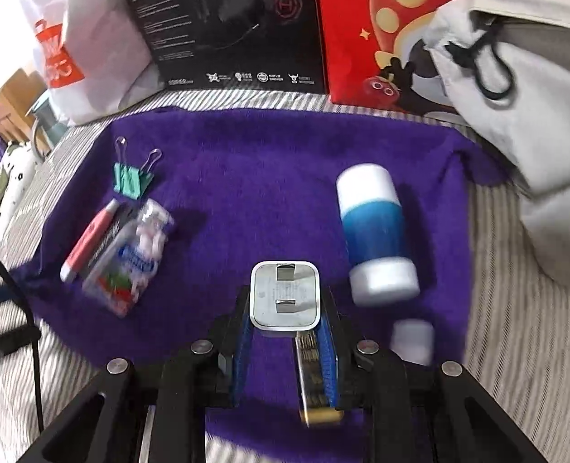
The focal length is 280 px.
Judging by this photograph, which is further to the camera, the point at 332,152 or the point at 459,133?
the point at 332,152

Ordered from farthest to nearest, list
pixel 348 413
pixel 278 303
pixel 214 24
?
pixel 214 24 > pixel 348 413 > pixel 278 303

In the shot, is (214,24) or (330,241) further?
(214,24)

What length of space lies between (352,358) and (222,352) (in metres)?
0.040

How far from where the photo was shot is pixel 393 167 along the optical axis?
7.26 inches

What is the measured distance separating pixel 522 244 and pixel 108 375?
0.246 m

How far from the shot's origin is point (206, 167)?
0.227m

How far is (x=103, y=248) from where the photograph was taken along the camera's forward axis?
7.69 inches

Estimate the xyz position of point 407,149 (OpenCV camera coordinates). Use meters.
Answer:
(0.085, -0.057, 0.175)

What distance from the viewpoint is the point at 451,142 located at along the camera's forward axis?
15.3 centimetres

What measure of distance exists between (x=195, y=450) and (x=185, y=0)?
1.041 feet

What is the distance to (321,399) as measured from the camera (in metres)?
0.125

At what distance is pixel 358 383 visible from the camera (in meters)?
0.070

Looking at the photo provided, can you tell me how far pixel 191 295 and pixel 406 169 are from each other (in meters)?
0.172

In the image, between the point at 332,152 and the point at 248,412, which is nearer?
the point at 248,412

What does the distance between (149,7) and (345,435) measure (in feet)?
1.306

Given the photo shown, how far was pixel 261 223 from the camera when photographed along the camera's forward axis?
0.630 ft

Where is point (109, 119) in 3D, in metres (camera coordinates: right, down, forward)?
(-0.259, -0.162, 0.328)

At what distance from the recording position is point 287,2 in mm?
176

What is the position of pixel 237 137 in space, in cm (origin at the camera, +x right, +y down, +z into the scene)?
(-3.9, -7.7, 21.8)

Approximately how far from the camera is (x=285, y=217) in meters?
0.191

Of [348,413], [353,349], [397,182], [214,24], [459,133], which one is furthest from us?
[214,24]

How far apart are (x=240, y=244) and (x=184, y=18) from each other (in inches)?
9.37
